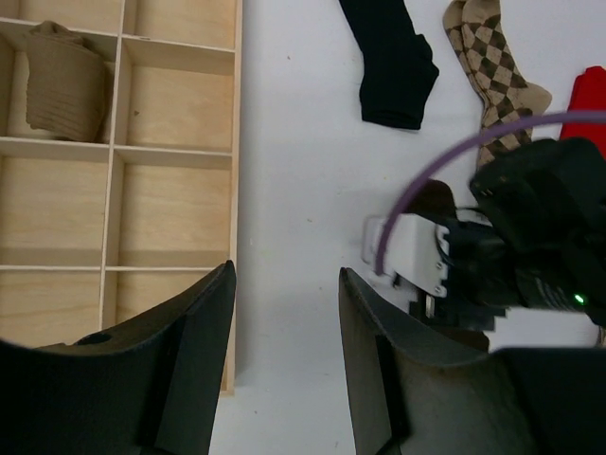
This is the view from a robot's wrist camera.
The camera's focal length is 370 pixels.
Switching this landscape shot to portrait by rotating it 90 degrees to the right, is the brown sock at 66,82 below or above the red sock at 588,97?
above
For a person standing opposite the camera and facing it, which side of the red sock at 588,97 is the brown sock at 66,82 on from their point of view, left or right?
right
